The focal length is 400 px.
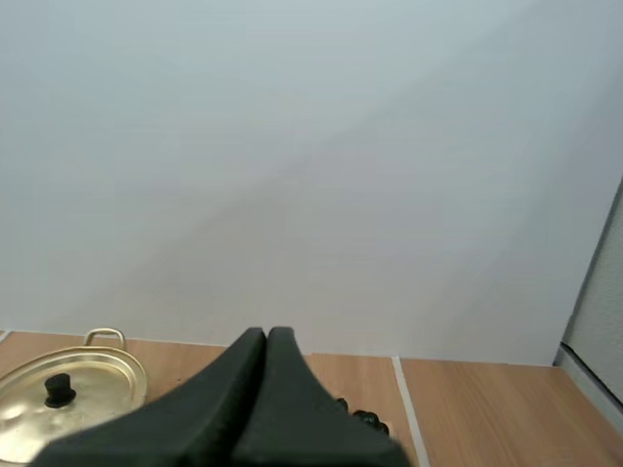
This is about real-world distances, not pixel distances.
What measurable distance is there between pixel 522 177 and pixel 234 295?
0.430m

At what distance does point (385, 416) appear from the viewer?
0.514 meters

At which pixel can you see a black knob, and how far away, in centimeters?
(58, 389), 40.2 centimeters

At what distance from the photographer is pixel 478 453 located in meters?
0.470

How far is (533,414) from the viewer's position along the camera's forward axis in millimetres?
533

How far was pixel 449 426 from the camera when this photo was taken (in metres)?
0.505

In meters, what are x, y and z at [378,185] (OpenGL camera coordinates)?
(0.088, 0.062, -0.521)

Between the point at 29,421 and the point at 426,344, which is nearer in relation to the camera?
the point at 29,421

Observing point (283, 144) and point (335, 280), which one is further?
point (335, 280)

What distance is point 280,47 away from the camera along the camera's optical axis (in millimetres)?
458

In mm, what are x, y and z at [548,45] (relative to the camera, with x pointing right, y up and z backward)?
(275, 218, -456)

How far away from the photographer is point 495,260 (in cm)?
56.2

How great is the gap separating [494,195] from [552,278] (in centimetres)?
16.6

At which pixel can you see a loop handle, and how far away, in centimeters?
(105, 336), 62.4 centimeters

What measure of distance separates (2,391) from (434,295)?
544 mm

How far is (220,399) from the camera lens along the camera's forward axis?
2.72 inches

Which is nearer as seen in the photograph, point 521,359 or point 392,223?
point 392,223

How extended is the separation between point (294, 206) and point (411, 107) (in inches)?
7.60

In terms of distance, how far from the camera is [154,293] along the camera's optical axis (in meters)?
0.591
